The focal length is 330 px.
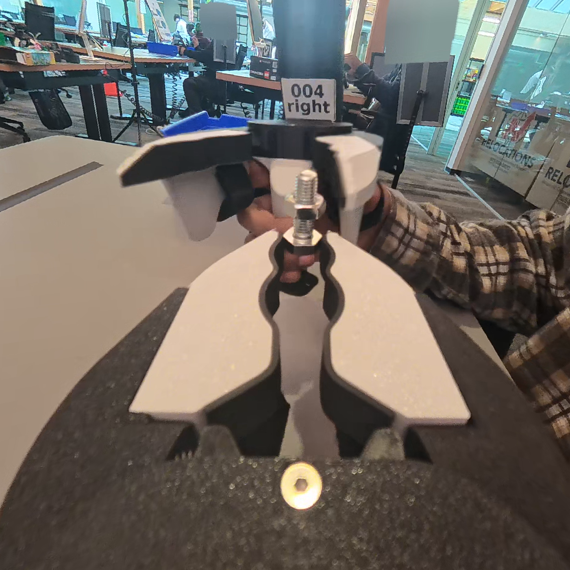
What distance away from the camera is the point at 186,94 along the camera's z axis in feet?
12.223

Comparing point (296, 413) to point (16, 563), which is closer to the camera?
point (16, 563)

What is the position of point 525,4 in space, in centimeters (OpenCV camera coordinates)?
(236.9, -276.8, 287.4)

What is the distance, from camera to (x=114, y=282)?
336mm

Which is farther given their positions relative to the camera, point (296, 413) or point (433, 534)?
point (296, 413)

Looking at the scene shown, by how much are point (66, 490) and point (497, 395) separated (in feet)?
0.261

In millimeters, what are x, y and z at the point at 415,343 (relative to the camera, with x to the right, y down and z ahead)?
(32, 14, 78)

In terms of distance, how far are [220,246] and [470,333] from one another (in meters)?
0.299

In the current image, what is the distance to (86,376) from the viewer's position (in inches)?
2.90

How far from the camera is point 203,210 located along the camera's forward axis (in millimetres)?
194

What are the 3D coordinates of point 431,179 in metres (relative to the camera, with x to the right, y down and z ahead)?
(1.721, -1.254, 3.649)

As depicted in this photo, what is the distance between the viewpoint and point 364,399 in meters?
0.068

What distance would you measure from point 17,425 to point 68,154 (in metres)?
0.578

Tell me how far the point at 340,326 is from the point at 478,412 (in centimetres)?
3.4

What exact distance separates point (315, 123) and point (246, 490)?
0.213m

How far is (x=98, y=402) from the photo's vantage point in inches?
2.70

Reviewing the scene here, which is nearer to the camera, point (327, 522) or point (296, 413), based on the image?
point (327, 522)

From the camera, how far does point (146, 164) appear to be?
5.70 inches

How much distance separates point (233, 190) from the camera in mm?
202

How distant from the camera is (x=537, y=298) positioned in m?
0.325

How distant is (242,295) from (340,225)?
0.321ft
